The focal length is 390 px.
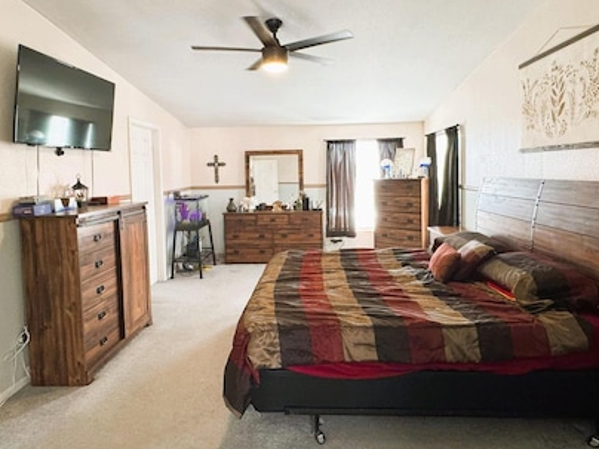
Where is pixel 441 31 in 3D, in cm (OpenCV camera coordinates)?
(119, -162, 314)

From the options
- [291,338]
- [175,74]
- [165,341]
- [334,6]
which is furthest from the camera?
[175,74]

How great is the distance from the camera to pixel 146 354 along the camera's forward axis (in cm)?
312

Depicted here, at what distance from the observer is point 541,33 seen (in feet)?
8.82

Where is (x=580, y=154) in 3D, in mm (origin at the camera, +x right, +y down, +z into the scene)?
(1747, -444, 2415)

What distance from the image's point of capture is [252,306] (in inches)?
90.2

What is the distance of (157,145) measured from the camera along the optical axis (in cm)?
511

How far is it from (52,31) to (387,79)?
326 cm

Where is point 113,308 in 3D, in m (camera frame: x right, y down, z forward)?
(-1.46, 0.65, 3.11)

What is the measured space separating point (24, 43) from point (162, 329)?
2523mm

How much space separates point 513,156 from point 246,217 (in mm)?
3837

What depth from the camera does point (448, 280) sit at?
269 cm

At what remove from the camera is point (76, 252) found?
8.51ft

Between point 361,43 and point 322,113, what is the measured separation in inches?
89.6

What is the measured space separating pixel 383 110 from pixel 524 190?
2.99 metres

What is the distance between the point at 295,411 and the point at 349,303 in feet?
2.07

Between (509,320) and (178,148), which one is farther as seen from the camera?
(178,148)

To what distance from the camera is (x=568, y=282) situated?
7.18 ft

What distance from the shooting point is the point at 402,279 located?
283 cm

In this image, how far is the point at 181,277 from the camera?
5.38m

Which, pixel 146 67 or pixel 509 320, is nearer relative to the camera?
pixel 509 320

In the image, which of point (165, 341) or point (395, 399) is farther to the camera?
point (165, 341)

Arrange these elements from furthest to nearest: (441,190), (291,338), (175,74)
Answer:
(441,190)
(175,74)
(291,338)
